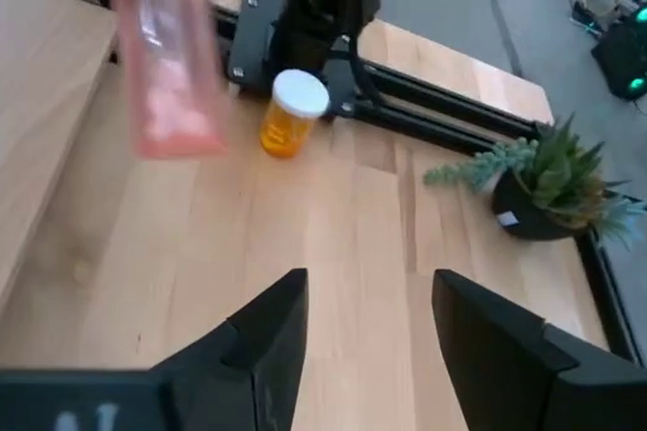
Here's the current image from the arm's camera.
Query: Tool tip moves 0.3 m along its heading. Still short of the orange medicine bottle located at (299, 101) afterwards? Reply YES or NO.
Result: NO
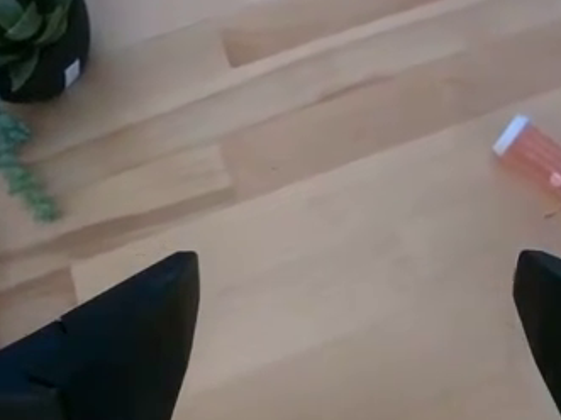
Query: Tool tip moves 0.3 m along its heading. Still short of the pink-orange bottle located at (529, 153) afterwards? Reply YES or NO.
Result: NO
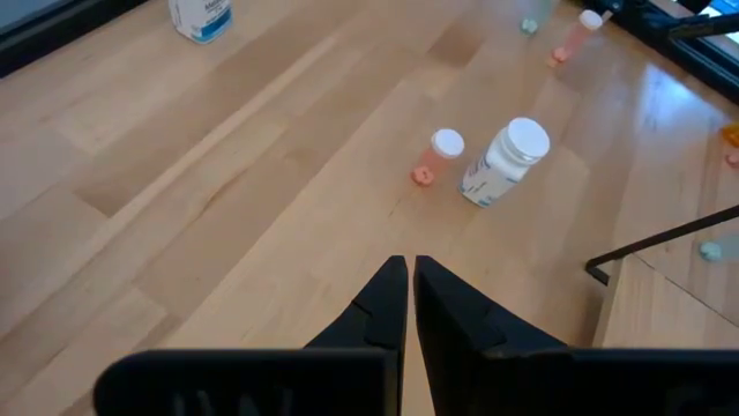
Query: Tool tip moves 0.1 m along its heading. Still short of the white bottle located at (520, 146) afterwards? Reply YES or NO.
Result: YES
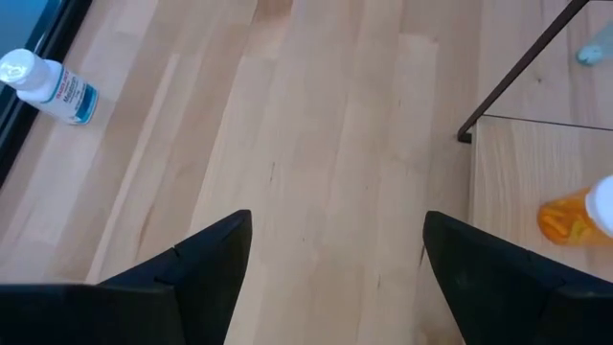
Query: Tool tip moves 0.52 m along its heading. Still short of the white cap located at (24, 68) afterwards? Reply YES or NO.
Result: NO
